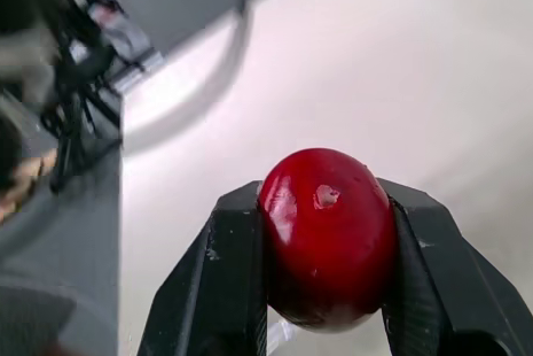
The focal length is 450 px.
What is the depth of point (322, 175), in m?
0.077
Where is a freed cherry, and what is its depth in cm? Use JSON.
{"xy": [328, 211], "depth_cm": 7.3}
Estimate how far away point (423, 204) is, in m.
0.075
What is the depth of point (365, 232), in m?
0.072
